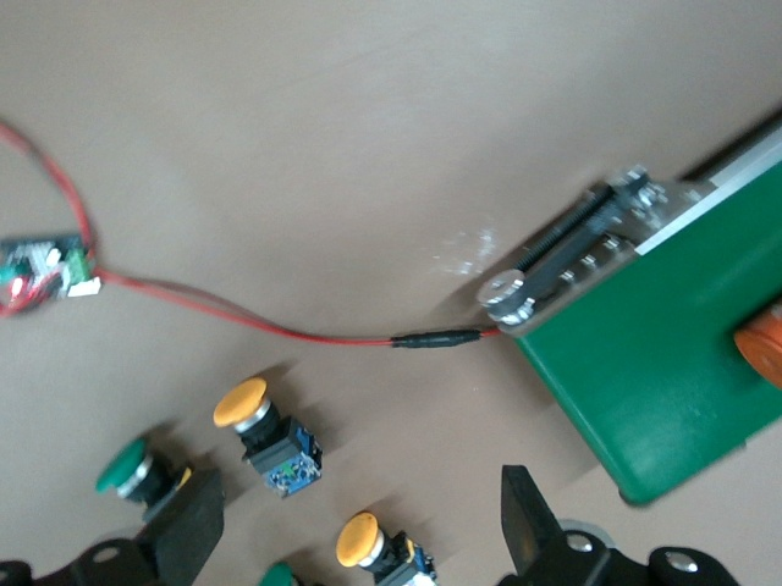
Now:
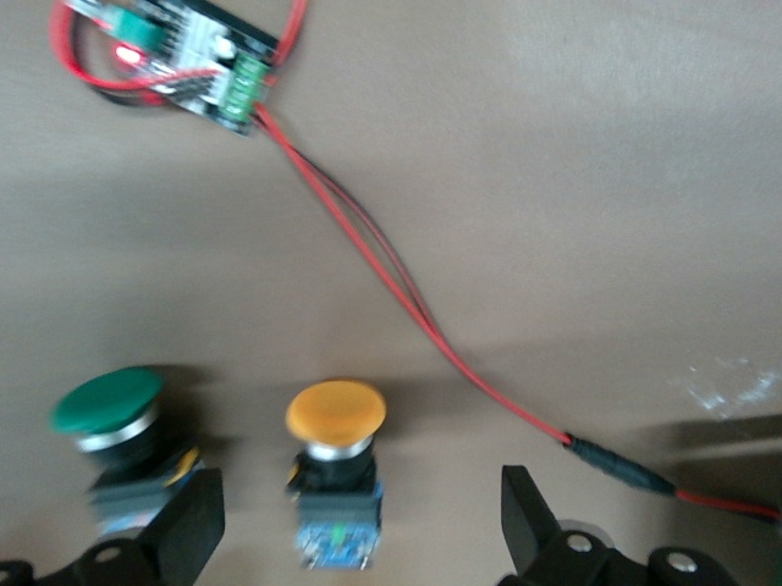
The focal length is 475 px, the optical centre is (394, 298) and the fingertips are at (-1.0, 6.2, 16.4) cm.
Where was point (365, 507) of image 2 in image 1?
[287, 444]
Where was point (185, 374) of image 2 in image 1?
[159, 429]
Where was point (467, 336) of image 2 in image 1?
[290, 317]
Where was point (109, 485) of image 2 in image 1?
[148, 510]
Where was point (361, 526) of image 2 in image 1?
[295, 457]
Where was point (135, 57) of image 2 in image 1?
[19, 287]
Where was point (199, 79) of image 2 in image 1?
[55, 277]
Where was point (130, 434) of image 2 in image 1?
[141, 476]
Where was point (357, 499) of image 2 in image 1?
[281, 443]
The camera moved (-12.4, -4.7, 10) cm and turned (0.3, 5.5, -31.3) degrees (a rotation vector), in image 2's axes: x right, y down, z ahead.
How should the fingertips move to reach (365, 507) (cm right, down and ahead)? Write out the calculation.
In image 1: (287, 444)
Lens distortion: small
Without the rotation = (287, 444) rotated by (-0.3, -5.5, 31.3) degrees = (176, 360)
Shift in x = 176 - 365 = -189 px
Pixels from centre = 176 - 394 = -218 px
Depth = (focal length * move right - pixels from centre * move ahead) / shift = (475 * (-12.4) - (-218) * 10) / (-189) = (-5890 - (-2180)) / (-189) = -3710 / (-189) = 19.6 cm
Right of the camera = (x - centre x) * depth / focal length = (365 - 394) * 19.6 / 475 = -1.2 cm
Down from the camera = (y - centre y) * depth / focal length = (507 - 298) * 19.6 / 475 = 8.6 cm
Offset = (right, down, depth) - fingertips = (-1.2, 8.6, 19.6) - (-1.0, 6.2, 16.4) = (-0.2, 2.4, 3.2) cm
Between the fingers? no
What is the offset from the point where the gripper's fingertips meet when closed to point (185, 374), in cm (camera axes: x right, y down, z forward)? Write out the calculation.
In image 1: (159, 429)
Lens distortion: small
Without the rotation = (159, 429) rotated by (-0.3, -5.5, 31.3) degrees = (63, 277)
Shift in x = 63 - 185 = -122 px
Pixels from centre = 63 - 394 = -331 px
Depth = (focal length * move right - pixels from centre * move ahead) / shift = (475 * (-12.4) - (-331) * 10) / (-122) = (-5890 - (-3310)) / (-122) = -2580 / (-122) = 21.1 cm
Right of the camera = (x - centre x) * depth / focal length = (185 - 394) * 21.1 / 475 = -9.3 cm
Down from the camera = (y - centre y) * depth / focal length = (374 - 298) * 21.1 / 475 = 3.4 cm
Offset = (right, down, depth) - fingertips = (-9.3, 3.4, 21.1) - (-1.0, 6.2, 16.4) = (-8.3, -2.8, 4.7) cm
Between the fingers? no
